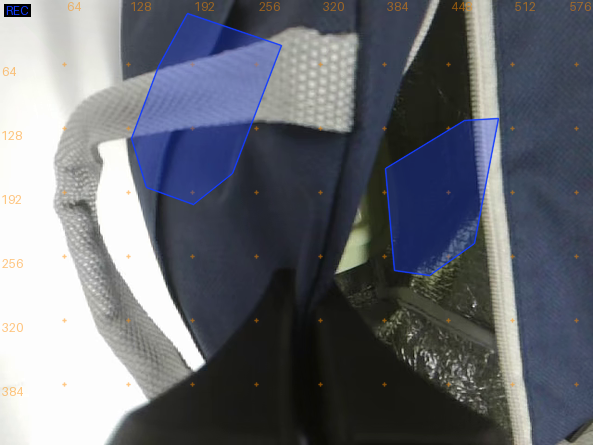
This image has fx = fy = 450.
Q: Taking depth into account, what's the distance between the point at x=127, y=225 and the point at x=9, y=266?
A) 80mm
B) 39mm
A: A
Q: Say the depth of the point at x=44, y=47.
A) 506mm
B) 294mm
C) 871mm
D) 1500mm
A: B
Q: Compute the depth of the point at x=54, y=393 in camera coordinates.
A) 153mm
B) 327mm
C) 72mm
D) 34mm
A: B
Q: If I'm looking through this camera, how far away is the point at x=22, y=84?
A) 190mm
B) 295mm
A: B
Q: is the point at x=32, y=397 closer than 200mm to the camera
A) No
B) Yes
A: A
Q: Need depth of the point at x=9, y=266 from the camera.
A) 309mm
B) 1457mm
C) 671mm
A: A
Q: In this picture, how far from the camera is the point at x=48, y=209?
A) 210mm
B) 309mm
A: B
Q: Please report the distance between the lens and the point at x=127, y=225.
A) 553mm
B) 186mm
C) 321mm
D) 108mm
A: C
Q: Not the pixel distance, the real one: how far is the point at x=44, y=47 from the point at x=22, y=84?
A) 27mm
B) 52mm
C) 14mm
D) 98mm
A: A
